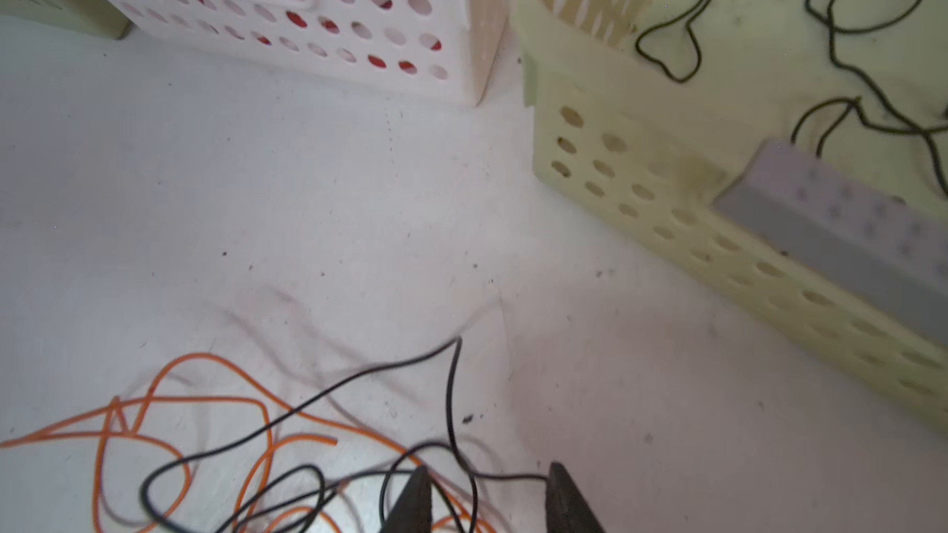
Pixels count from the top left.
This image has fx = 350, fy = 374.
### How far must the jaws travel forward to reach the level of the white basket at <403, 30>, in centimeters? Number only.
9.7

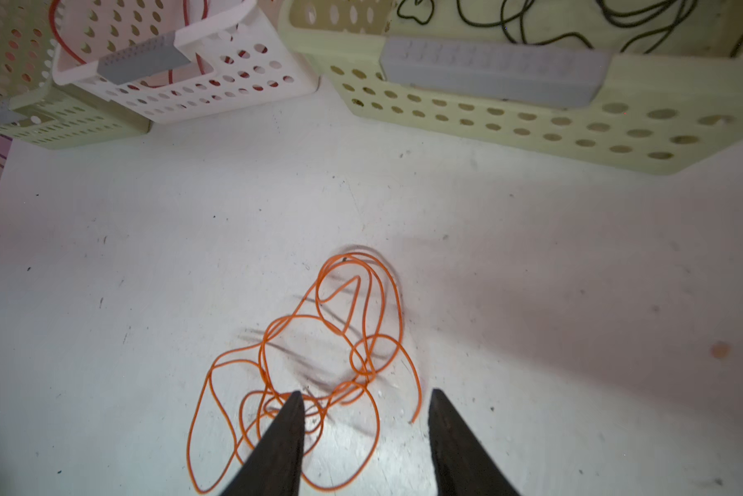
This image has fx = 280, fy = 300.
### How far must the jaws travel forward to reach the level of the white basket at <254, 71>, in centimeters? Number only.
17.9

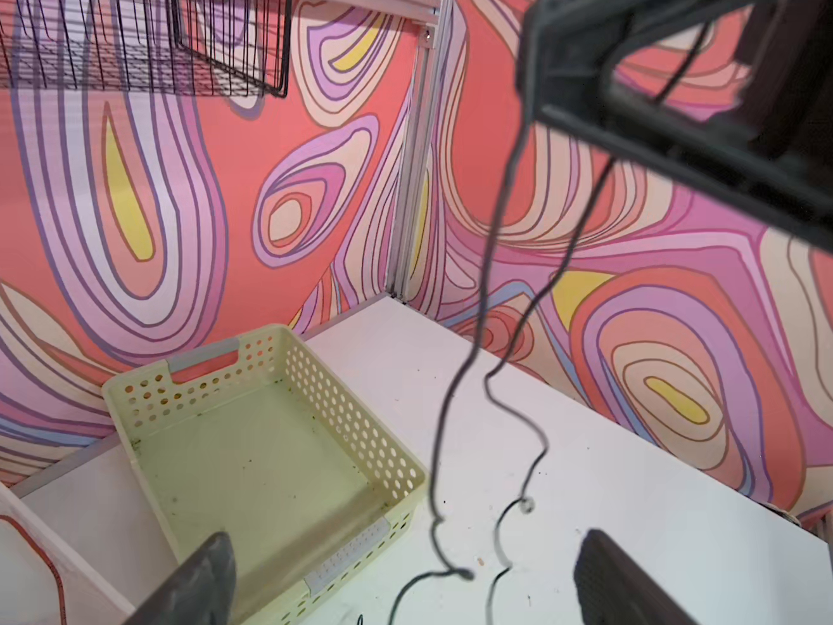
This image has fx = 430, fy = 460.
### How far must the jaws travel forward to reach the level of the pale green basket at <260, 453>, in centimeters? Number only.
31.6

